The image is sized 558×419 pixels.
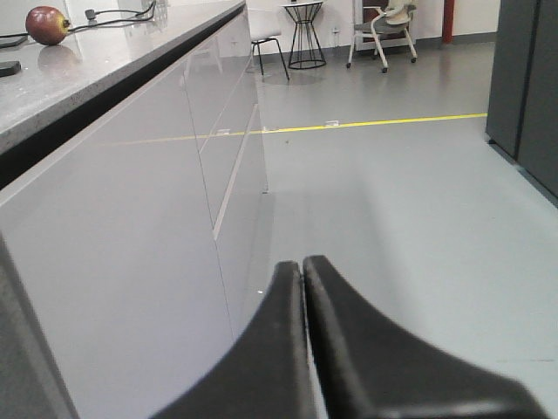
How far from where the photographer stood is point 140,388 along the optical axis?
0.554m

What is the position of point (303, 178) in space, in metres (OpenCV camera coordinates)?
(0.188, -0.057, 2.357)

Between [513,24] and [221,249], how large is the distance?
195.9 centimetres

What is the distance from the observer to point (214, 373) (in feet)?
0.218

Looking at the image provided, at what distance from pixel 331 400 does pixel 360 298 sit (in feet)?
0.070

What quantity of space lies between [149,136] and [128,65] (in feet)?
0.342

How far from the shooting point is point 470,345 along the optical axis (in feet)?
3.982

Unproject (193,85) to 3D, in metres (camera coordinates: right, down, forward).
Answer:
(-0.158, -0.217, 0.901)

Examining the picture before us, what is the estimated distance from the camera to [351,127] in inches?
119.55

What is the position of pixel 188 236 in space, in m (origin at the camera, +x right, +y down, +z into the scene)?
(-0.149, 0.088, 0.791)

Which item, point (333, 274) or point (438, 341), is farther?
point (438, 341)

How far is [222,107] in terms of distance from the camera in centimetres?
118.3

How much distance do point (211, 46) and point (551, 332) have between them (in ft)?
4.000

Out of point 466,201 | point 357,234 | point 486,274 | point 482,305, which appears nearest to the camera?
point 482,305

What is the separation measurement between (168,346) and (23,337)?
0.332 meters

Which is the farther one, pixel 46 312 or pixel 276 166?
pixel 276 166

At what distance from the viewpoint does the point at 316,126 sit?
10.343 feet

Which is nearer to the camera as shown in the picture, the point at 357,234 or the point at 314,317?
the point at 314,317

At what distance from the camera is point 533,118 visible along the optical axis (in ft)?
6.575

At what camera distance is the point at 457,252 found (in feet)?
5.308

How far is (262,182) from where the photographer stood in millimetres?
2039

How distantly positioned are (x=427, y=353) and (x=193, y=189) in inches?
31.41

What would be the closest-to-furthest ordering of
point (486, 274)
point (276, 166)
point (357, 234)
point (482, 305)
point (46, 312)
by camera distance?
point (46, 312) → point (482, 305) → point (486, 274) → point (357, 234) → point (276, 166)
